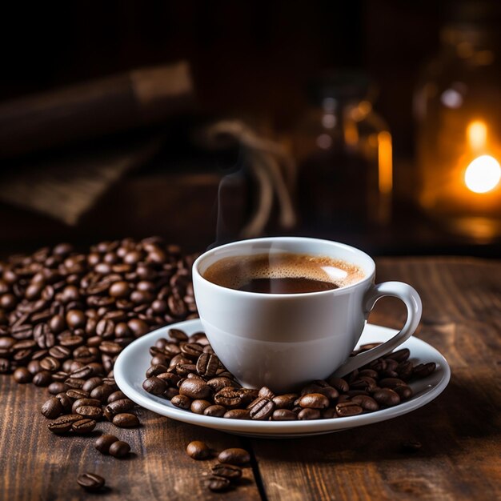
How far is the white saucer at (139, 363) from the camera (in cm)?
49.0
